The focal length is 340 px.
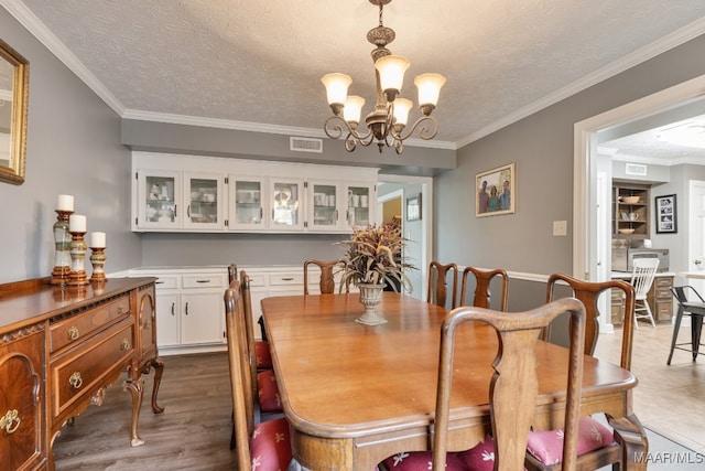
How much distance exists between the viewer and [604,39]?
6.58 ft

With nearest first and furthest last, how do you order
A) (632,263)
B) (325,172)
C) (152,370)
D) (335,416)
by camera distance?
(335,416), (152,370), (325,172), (632,263)

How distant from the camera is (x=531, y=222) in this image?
3053 millimetres

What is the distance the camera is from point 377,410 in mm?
830

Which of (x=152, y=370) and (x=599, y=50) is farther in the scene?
(x=152, y=370)

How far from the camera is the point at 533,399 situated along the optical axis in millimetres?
799

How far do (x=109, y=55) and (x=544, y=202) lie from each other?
3.42 metres

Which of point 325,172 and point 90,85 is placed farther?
point 325,172

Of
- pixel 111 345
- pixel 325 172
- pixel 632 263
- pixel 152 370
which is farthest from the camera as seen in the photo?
pixel 632 263

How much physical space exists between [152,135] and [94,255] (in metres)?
1.59

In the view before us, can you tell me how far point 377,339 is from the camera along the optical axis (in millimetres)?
1431

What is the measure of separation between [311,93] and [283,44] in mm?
691

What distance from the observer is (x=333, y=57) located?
2.22m

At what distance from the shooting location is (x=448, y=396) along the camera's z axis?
0.74m

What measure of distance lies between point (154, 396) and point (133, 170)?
2177 mm

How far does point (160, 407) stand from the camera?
7.50ft

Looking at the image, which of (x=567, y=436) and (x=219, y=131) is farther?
(x=219, y=131)

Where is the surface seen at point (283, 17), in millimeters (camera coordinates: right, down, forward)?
(-366, -1161, 1809)

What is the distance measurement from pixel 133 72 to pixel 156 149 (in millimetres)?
1006

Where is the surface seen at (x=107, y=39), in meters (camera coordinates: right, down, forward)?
(-1.46, -1.17, 2.03)

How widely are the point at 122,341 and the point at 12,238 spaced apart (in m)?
0.78

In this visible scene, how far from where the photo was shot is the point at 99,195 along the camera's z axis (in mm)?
2682

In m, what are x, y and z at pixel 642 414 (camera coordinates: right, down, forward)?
(1.95, 1.20, 2.28)
